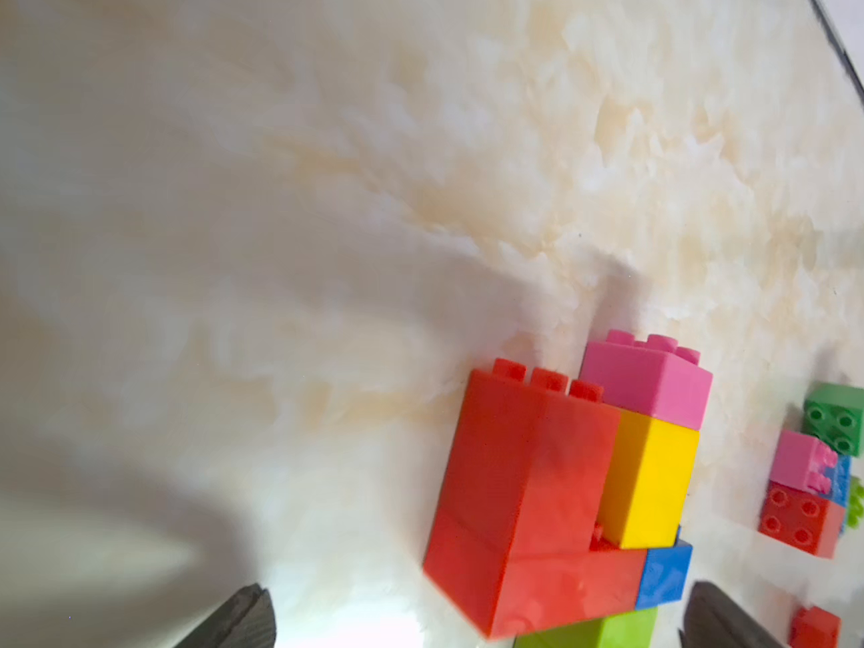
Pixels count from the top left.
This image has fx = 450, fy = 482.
Q1. To approach the pink lego brick at pixel (x=654, y=383) from its side facing toward the gripper, should you come in from the right or left, in the camera's view?
A1. left

Q2. By the rule that equal-sized things look smaller with distance, which of two equal-sized objects at these positions would seem largest, the red lego brick at pixel (x=801, y=519) or the pink lego brick at pixel (x=654, y=383)?
A2. the pink lego brick

Q3. Which way would a fan aimed from the red lego brick at pixel (x=801, y=519) at the yellow brick at pixel (x=654, y=450) push the air, right or left as seen by the camera?
A3. left

Q4. To stack the pink lego brick at pixel (x=654, y=383) on top of the red lego brick at pixel (x=801, y=519), which way across the picture must the pink lego brick at pixel (x=654, y=383) be moved, right or left?
A4. right

Q5. Were the yellow brick at pixel (x=654, y=450) moved across to the gripper's other side, would it appear right of the gripper in the image?
A5. no

Q6. Suppose someone stood far beyond both objects, looking straight back toward the camera. Which would be nearer to them, the red lego brick at pixel (x=801, y=519) or the yellow brick at pixel (x=654, y=450)?
A6. the red lego brick

